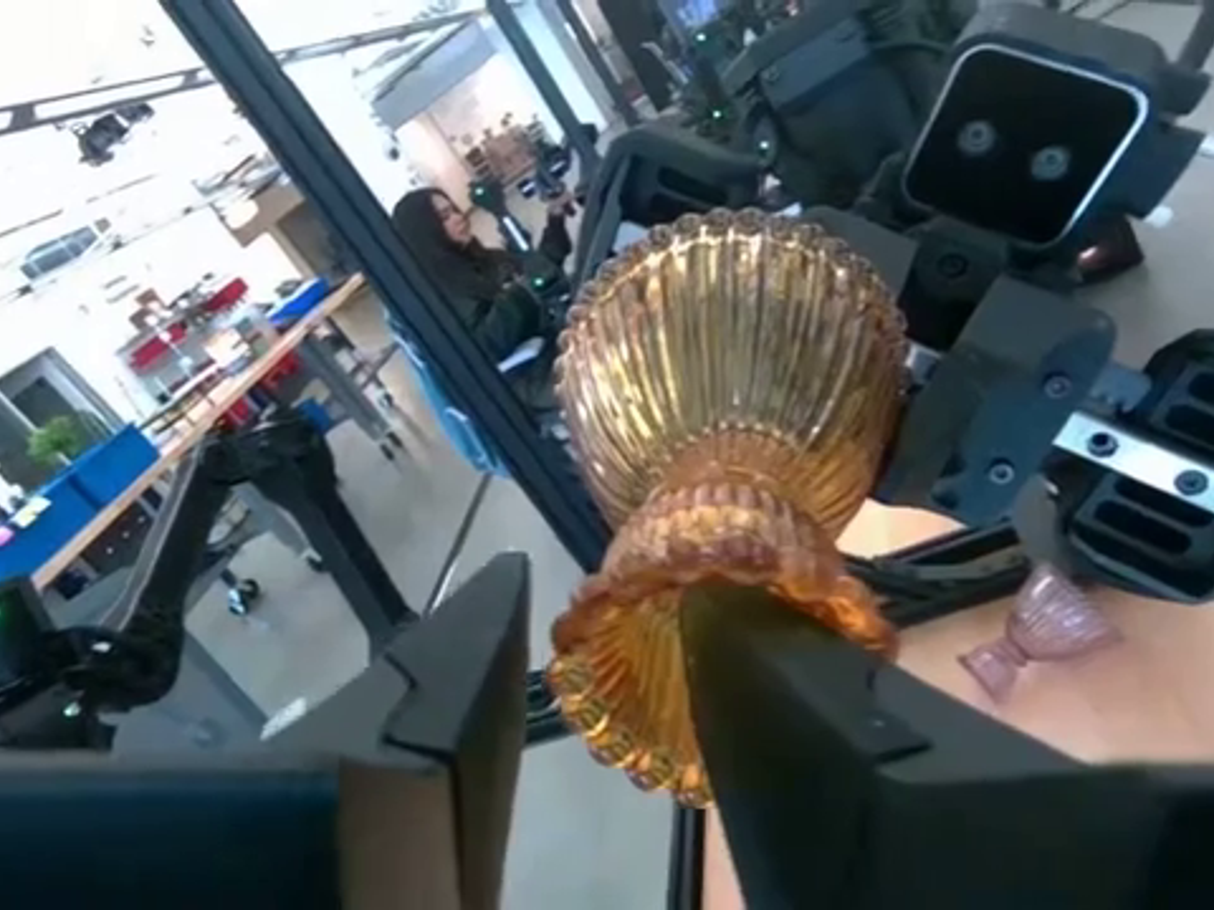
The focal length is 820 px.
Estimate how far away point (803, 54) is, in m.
0.269
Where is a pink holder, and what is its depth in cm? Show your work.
Location: (1060, 630)
Edge pixels: (990, 690), (1083, 597)
Size in pixels = √((1083 − 990)² + (690 − 597)²) = 132 px
Physical size ≈ 8.9 cm
Depth = focal length × physical size / size in pixels = 820 × 8.9 / 132 = 55.3 cm
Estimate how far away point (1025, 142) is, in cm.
19.9
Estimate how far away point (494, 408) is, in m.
0.642
